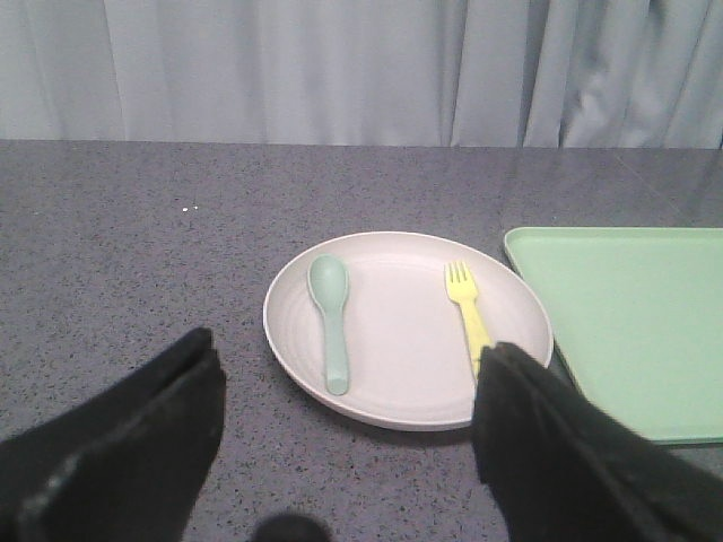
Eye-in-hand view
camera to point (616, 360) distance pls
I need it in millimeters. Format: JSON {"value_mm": 440}
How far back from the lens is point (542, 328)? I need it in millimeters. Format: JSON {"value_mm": 431}
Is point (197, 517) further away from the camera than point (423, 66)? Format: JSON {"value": false}
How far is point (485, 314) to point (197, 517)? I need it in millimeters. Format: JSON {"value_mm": 268}
